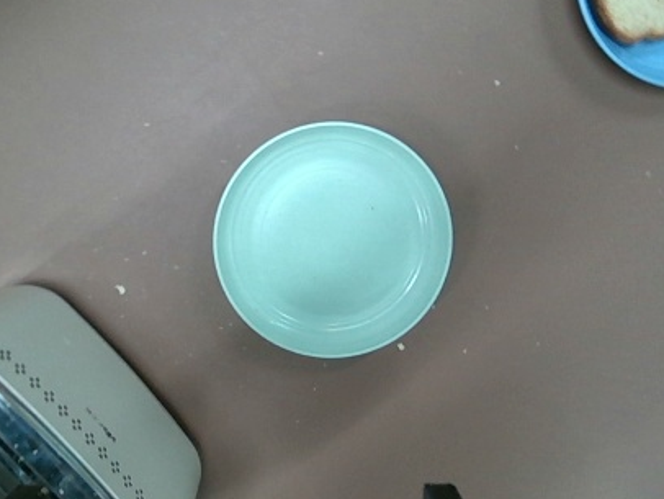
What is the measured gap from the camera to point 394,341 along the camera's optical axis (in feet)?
1.887

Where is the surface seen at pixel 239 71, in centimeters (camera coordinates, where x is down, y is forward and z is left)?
(-14.8, 52.2, 7.7)

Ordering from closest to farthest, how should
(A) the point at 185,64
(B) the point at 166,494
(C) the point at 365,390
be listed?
(B) the point at 166,494 → (A) the point at 185,64 → (C) the point at 365,390

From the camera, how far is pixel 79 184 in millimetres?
526

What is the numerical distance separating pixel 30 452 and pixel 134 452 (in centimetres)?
9.1

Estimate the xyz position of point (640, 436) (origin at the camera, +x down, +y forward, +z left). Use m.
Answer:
(0.174, 0.611, -0.286)

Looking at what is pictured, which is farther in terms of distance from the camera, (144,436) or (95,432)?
(144,436)

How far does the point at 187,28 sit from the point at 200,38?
13mm

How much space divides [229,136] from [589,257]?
1.088 feet

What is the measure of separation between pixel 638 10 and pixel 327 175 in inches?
10.82

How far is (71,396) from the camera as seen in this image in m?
0.428

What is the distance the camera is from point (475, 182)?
0.556 meters

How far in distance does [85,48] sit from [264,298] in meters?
0.256

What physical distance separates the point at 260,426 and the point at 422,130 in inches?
11.86

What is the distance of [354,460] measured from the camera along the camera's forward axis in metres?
0.592

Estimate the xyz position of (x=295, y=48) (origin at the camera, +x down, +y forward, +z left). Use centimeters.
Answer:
(-16.6, 52.3, 3.1)

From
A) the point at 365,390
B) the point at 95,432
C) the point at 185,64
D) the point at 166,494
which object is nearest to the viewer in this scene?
the point at 95,432

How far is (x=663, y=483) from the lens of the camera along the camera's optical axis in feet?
2.040

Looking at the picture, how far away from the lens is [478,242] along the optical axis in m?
0.565

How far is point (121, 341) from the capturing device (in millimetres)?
553

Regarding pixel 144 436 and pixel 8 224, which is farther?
pixel 8 224

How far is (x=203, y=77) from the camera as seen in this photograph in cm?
52.0

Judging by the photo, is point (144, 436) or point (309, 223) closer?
point (144, 436)
